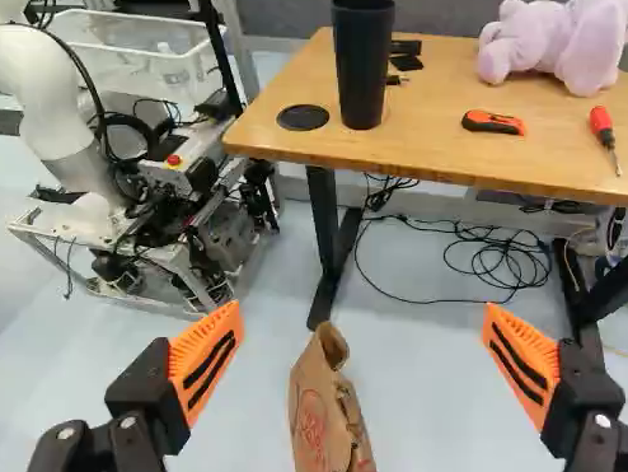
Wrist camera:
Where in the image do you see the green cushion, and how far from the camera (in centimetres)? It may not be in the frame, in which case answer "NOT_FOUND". NOT_FOUND
